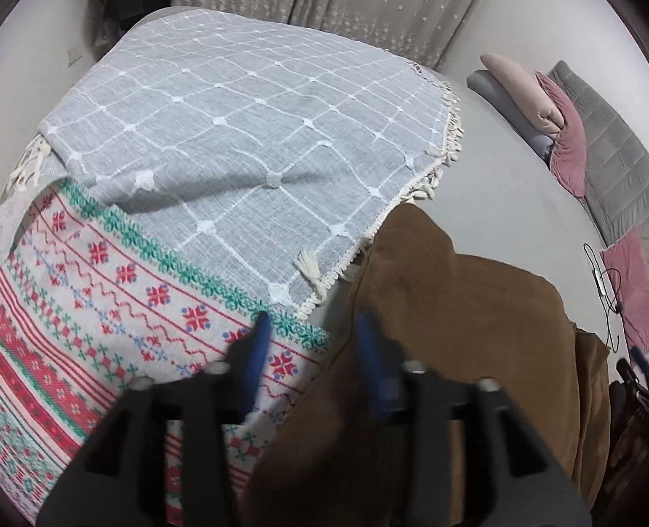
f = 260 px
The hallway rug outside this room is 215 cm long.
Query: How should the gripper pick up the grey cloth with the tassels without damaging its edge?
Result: Grip the woven fabric gently and avoid tugging on the tassels.
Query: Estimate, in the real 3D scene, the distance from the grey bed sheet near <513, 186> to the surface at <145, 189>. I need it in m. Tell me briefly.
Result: About 0.602 m apart.
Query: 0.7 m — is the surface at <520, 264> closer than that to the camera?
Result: yep
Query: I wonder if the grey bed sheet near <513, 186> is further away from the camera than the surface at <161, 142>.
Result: yep
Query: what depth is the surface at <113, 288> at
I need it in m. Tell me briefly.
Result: Somewhere near 0.106 m.
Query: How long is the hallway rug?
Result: The hallway rug is 215 cm long.
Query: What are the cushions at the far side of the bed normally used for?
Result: They are normally used for resting your head or back on.
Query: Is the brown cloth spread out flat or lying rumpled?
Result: The brown cloth is lying rumpled, with folds in it.
